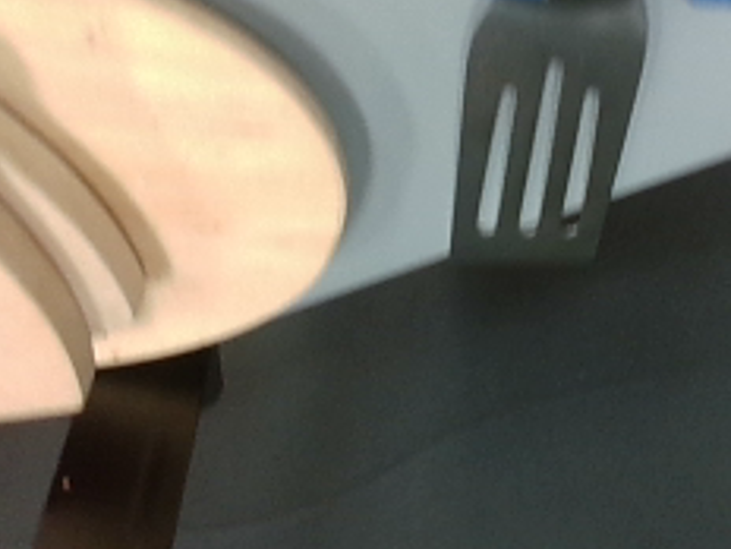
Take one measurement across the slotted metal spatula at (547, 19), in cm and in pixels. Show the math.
Real size ≈ 3.7 cm
Edges: (493, 3), (644, 48)
Size in the image = √((644 − 493)² + (48 − 3)²) = 158 px
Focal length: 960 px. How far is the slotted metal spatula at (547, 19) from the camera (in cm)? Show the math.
Depth = focal length × real size / size in the image = 960 × 3.7 / 158 = 22.5 cm
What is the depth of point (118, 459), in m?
0.244
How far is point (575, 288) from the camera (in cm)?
44.6
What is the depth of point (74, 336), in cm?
21.9
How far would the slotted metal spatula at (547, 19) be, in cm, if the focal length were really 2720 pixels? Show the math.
Depth = focal length × real size / size in the image = 2720 × 3.7 / 158 = 63.7 cm
